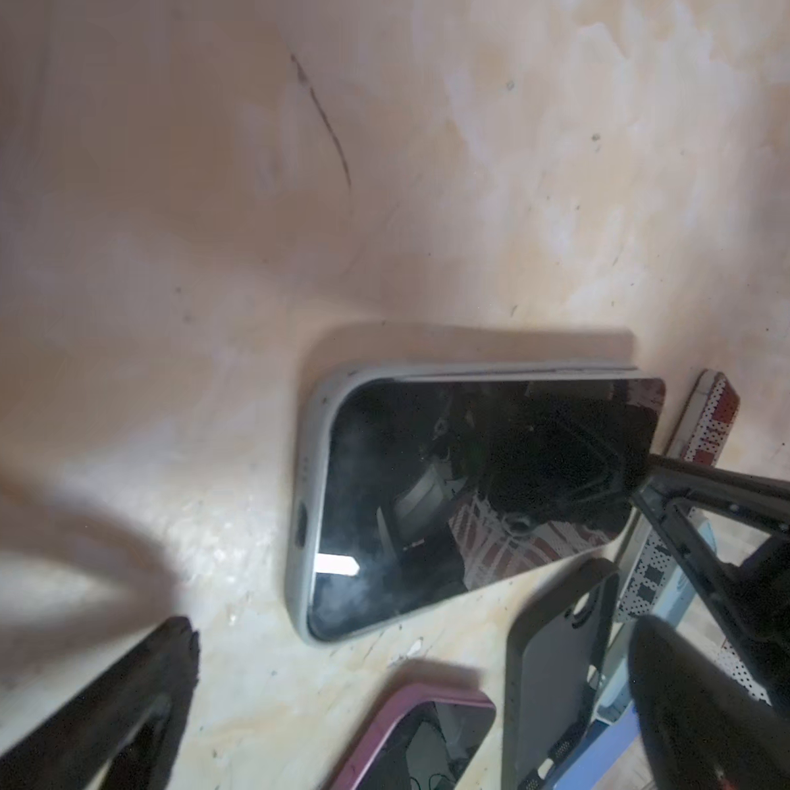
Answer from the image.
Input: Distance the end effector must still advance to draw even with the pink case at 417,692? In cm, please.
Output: 3.5 centimetres more.
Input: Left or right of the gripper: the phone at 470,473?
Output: The phone at 470,473? right.
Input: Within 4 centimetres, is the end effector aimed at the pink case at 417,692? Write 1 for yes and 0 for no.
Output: 0
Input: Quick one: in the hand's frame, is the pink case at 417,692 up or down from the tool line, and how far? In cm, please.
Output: It's 7.3 centimetres down in the gripper's frame.
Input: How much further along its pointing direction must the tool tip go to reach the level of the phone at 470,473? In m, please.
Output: The phone at 470,473: 0.048 metres.
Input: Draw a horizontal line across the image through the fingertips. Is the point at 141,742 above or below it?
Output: In the image, the point at 141,742 is below the fingertips.
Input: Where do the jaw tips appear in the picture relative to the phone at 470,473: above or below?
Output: The jaw tips appear below the phone at 470,473 in the picture.
